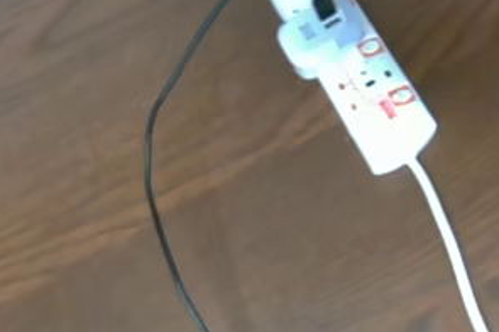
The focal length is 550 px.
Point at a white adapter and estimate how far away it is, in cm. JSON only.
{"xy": [335, 49], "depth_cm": 46.7}
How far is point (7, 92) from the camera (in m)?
0.59
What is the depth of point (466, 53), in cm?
48.8
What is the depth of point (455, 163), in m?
0.47
